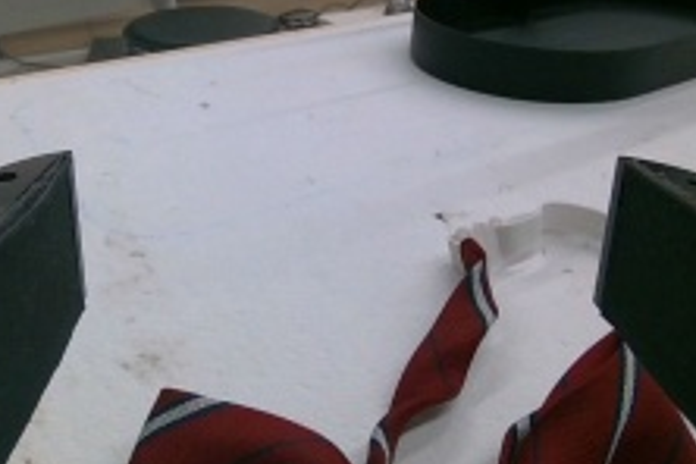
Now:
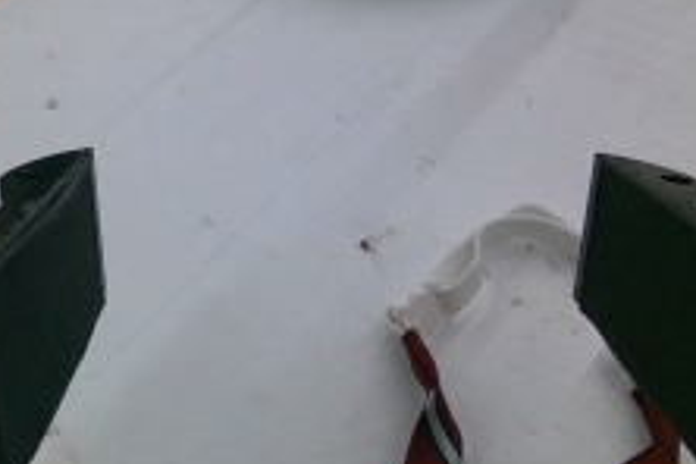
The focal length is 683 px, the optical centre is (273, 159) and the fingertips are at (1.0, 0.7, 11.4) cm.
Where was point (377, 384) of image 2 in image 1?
[427, 287]
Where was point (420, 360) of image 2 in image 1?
[471, 251]
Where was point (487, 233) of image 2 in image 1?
[547, 210]
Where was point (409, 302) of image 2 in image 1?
[471, 226]
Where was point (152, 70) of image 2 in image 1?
[291, 104]
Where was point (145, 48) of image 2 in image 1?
[289, 94]
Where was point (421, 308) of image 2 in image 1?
[481, 232]
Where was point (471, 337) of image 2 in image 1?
[522, 279]
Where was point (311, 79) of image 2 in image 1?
[420, 131]
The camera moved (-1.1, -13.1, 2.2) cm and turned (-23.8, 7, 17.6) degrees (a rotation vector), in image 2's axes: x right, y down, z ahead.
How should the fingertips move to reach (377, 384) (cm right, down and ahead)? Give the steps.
Match in image 1: (427, 287)
Lens distortion: small
Corrected for the turn = (427, 287) rotated by (23.8, -7, -17.6) degrees = (331, -37)
Disparity in y = -37 - 384 = -421 px
Pixels from centre = -37 - 159 = -196 px
Depth = (focal length × move down - pixels from centre × move ahead) / disparity = (683 × (-13.1) - (-196) × 2.2) / (-421) = (-8947.3 - (-431.2)) / (-421) = -8516.1 / (-421) = 20.2 cm
Right of the camera = (x - centre x) × depth / focal length = (377 - 273) × 20.2 / 683 = 3.1 cm
Down from the camera = (y - centre y) × depth / focal length = (384 - 159) × 20.2 / 683 = 6.7 cm
From the fingertips = (right, down, depth) - fingertips = (3.1, 6.7, 20.2) - (1.0, 0.7, 11.4) = (2.1, 6.0, 8.8) cm
Would closing now pinch that exact spot? no
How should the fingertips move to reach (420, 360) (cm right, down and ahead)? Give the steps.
Match in image 1: (471, 251)
Lens distortion: small
Corrected for the turn = (471, 251) rotated by (23.8, -7, -17.6) degrees = (365, -87)
Disparity in y = -87 - 360 = -447 px
Pixels from centre = -87 - 159 = -246 px
Depth = (focal length × move down - pixels from centre × move ahead) / disparity = (683 × (-13.1) - (-246) × 2.2) / (-447) = (-8947.3 - (-541.2)) / (-447) = -8406.1 / (-447) = 18.8 cm
Right of the camera = (x - centre x) × depth / focal length = (420 - 273) × 18.8 / 683 = 4.0 cm
Down from the camera = (y - centre y) × depth / focal length = (360 - 159) × 18.8 / 683 = 5.5 cm
From the fingertips = (right, down, depth) - fingertips = (4.0, 5.5, 18.8) - (1.0, 0.7, 11.4) = (3.0, 4.8, 7.4) cm
Would closing now pinch that exact spot? no
